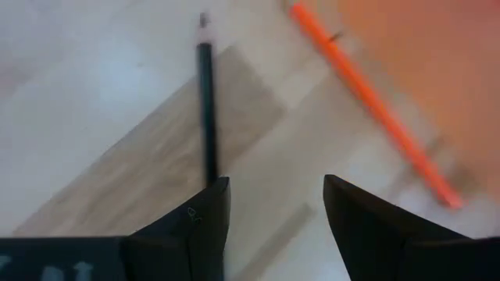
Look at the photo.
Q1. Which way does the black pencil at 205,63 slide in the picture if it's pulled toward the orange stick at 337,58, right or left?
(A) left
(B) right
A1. (B)

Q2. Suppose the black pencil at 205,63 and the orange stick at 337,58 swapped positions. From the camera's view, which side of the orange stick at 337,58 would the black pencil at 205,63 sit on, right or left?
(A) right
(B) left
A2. (A)

